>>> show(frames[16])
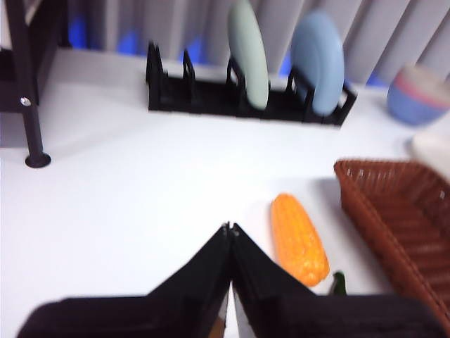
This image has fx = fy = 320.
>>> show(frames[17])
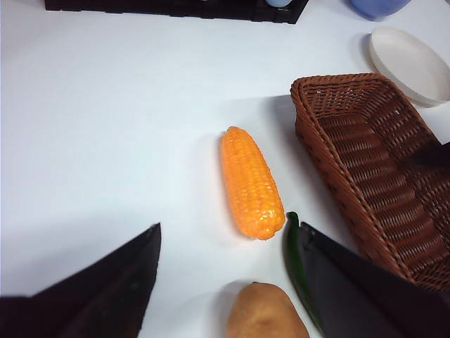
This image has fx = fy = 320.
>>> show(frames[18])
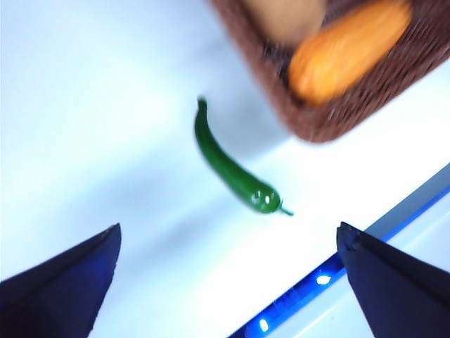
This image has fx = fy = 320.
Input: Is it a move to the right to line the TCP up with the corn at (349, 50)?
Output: yep
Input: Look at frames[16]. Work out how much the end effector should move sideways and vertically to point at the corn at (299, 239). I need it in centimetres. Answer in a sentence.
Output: Aligning the claw with the corn at (299, 239) in the gripper frame takes 7.6cm right and 12.3cm down.
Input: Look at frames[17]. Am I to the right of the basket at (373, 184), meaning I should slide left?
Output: nope
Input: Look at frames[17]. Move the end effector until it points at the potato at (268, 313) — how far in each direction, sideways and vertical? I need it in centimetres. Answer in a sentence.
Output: The horizontal and vertical correction to target the potato at (268, 313) is 2.8cm right and 11.3cm down.
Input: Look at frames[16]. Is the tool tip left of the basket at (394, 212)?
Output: yep
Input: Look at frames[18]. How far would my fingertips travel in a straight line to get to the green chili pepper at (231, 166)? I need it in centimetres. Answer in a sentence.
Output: The distance separating the green chili pepper at (231, 166) from the fingertips is 20.3cm.
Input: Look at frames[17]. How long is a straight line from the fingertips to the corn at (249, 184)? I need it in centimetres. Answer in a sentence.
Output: The gap between the jaw tips and the corn at (249, 184) is about 18.7cm.
